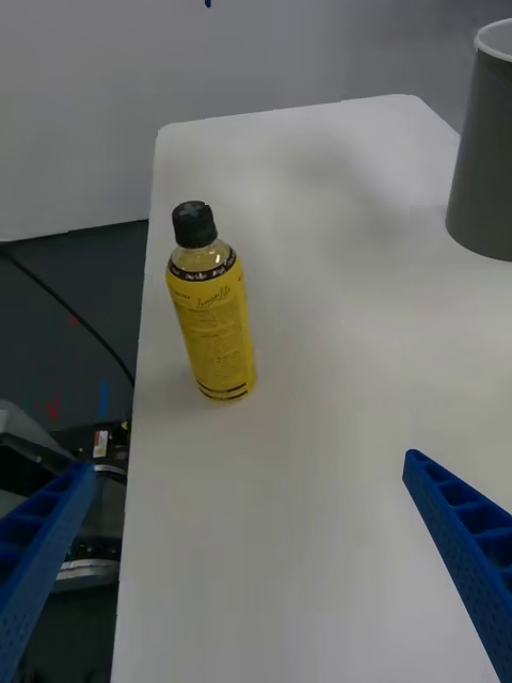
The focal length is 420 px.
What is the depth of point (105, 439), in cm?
102.8
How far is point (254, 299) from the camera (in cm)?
53.6
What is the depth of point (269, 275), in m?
0.57
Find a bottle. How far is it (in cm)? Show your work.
Location: (207, 288)
Endpoints: (176, 311), (244, 290)
Size in pixels = sqrt((244 - 176)**2 + (311 - 290)**2) = 71 px
Physical size ~ 5.9 cm
Distance from the camera = focal length * physical size / size in pixels = 420 * 5.9 / 71 = 34.9 cm
